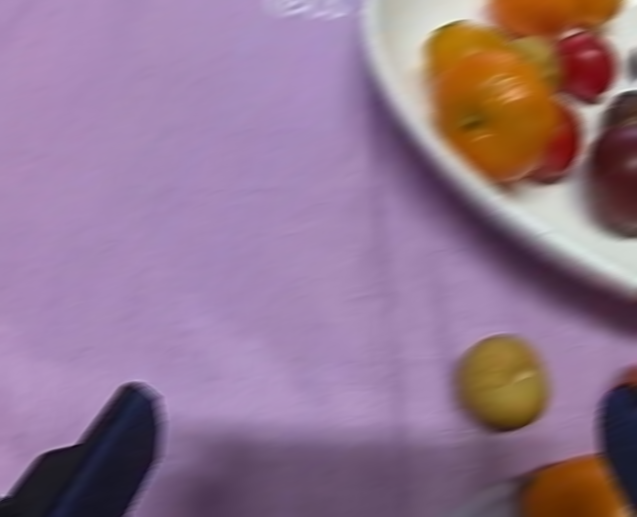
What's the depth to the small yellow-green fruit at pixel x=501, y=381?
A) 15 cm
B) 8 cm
A
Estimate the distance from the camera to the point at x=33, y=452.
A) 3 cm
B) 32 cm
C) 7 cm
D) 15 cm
D
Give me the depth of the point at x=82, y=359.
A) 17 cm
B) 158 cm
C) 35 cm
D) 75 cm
A
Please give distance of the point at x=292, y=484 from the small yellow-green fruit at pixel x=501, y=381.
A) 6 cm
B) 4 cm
A
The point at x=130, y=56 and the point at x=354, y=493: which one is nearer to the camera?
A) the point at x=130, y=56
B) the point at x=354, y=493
B
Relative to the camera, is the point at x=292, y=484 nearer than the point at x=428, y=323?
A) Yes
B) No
A
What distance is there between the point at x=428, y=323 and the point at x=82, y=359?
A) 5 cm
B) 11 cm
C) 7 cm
B
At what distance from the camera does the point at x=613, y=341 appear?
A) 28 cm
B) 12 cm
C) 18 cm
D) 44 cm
C
